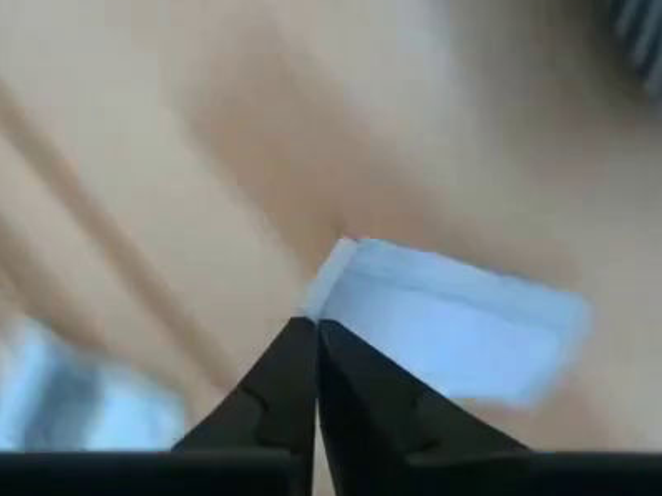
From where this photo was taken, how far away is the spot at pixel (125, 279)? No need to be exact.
14 centimetres.
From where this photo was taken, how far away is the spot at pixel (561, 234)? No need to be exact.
15 centimetres.
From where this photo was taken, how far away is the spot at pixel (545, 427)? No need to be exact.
15 centimetres.
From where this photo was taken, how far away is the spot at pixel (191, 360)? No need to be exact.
14 centimetres.
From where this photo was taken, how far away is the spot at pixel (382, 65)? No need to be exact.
14 centimetres.
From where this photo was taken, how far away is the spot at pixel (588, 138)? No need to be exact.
14 centimetres.
